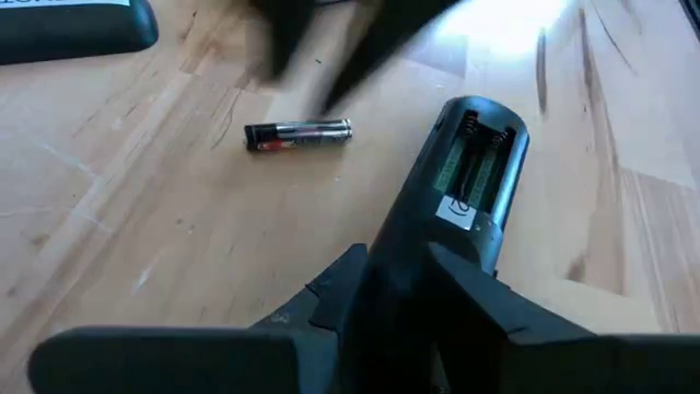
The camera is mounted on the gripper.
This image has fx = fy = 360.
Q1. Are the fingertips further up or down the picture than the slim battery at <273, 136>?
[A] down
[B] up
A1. A

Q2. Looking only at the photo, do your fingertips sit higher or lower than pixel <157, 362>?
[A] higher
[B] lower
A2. A

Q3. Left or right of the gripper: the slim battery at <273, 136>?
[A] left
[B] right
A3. A

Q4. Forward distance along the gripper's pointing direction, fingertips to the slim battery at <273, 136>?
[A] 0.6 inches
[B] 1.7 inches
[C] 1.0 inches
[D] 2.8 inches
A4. B

